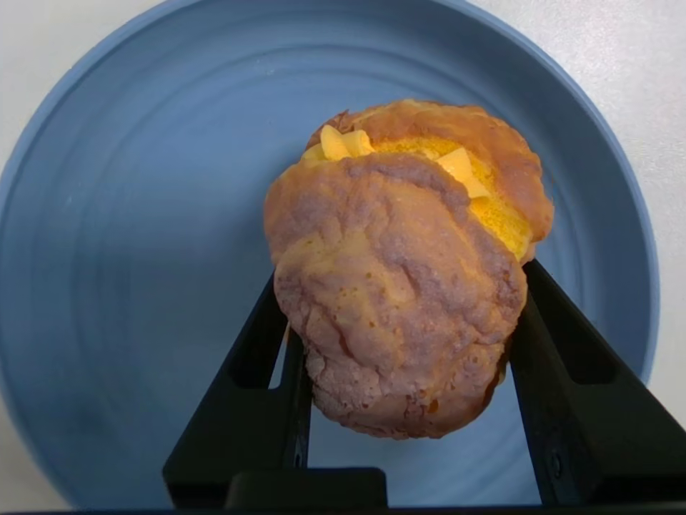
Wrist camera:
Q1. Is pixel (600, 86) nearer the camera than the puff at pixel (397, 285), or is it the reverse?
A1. The puff at pixel (397, 285).

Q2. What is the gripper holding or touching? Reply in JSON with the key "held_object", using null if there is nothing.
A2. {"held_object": "a round, browned bun or pastry with a yellow filling"}

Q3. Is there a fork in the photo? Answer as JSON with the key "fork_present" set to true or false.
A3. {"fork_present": false}

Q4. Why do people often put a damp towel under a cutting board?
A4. It keeps the board from sliding around while they cut.

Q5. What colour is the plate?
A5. Blue

